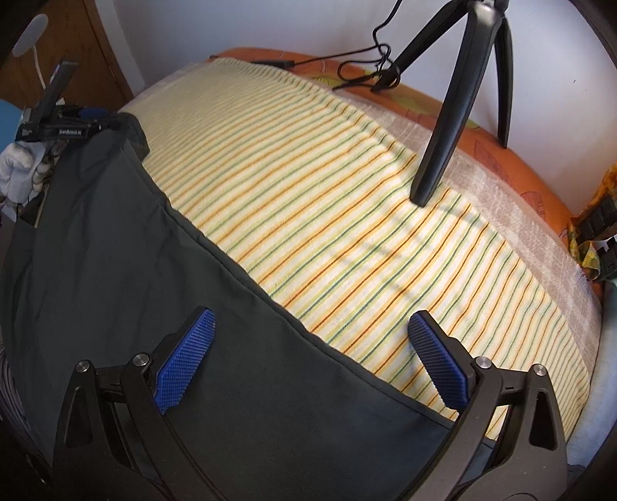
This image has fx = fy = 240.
Prompt: I'd like the distance from the camera to point column 168, row 240. I need it in centimetres.
Response: 13.2 centimeters

Prompt: How far back from the lens is the pants at column 135, row 269 in centimetres?
Response: 12.4 centimeters

Prompt: How far away from the viewer does the sheet at column 347, row 200 sit in centimetres?
Response: 14.1 centimeters

Prompt: is the camera less than 6 centimeters away from the black tripod at column 447, row 127
Reply YES or NO.
Response: NO

Prompt: What's the range from the camera to point column 222, row 306 in centimetres?
Response: 11.2 centimeters

